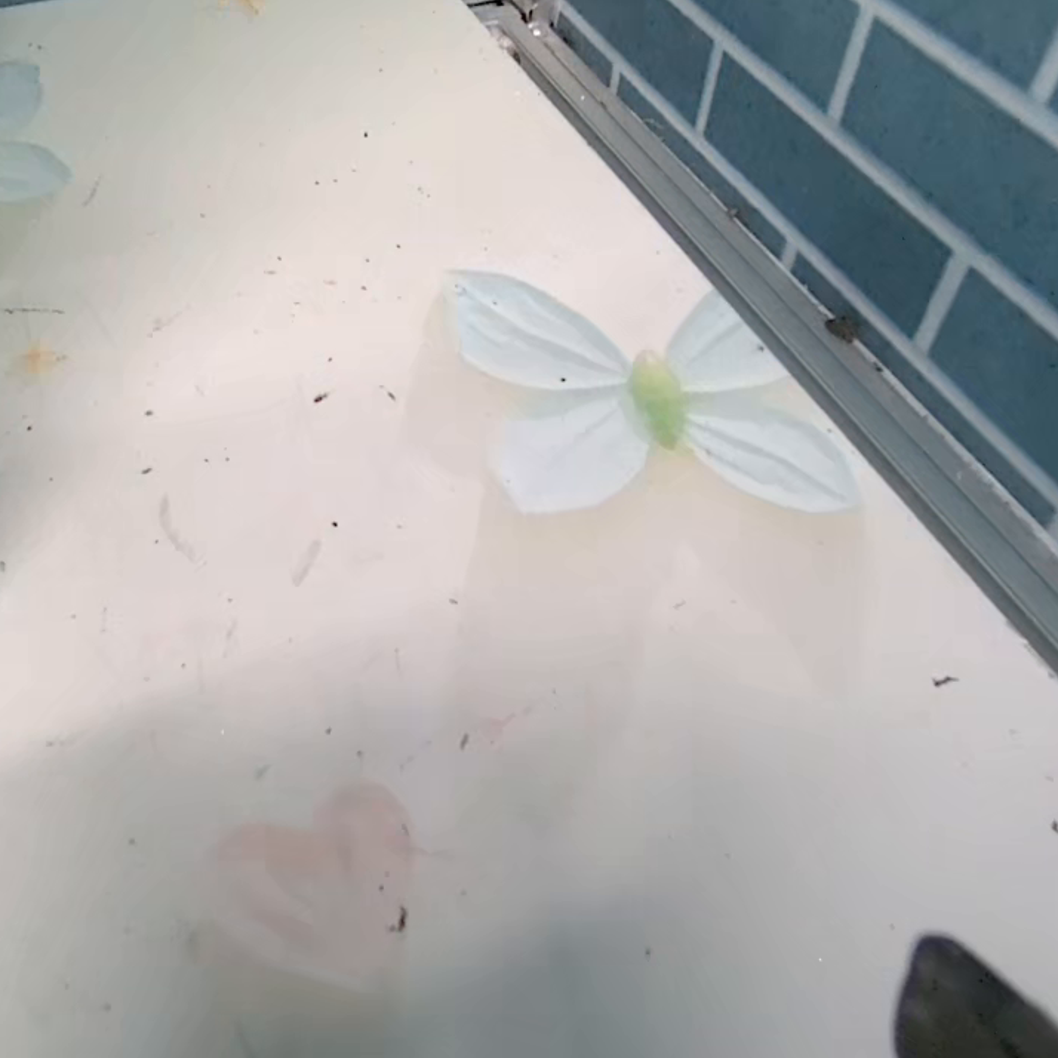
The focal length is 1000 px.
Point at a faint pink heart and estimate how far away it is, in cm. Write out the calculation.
Pixel: (305, 888)
Opposite edges: (212, 866), (406, 892)
Apparent size = √((406 − 212)² + (892 − 866)²) = 196 px
Real size ≈ 3.5 cm
Distance from the camera = focal length × real size / apparent size = 1000 × 3.5 / 196 = 17.9 cm
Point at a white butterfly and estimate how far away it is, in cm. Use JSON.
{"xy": [671, 400], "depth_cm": 26.0}
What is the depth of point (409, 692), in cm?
20.3
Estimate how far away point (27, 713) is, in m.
0.199
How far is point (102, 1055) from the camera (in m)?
0.160
